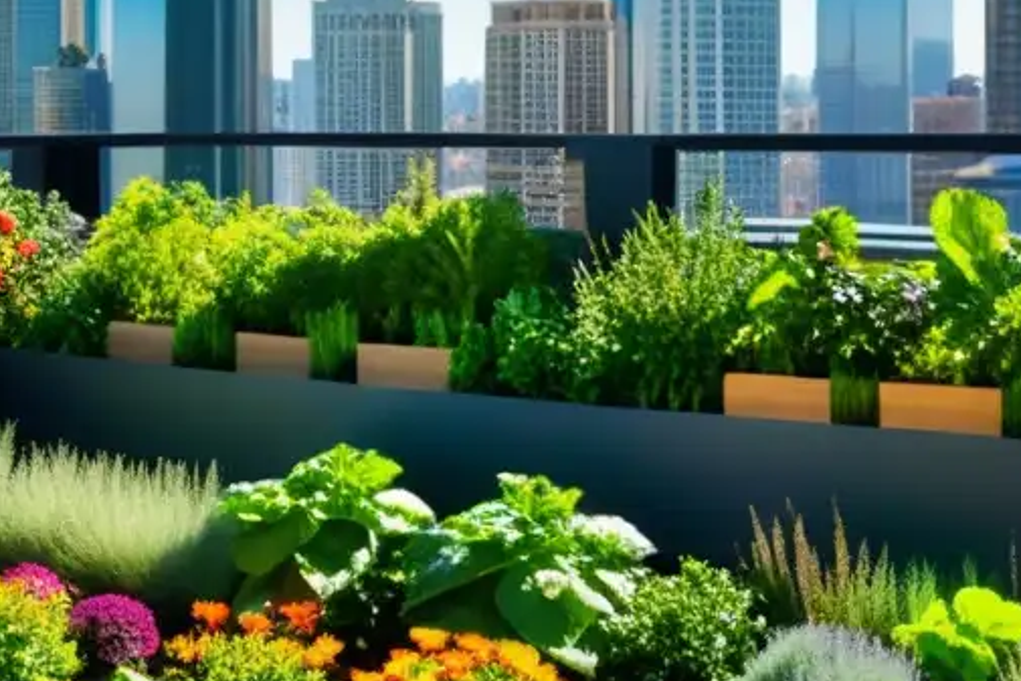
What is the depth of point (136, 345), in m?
6.707
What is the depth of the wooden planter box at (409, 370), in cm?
607.0
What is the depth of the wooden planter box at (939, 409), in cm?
509.4
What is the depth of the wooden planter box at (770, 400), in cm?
529.7
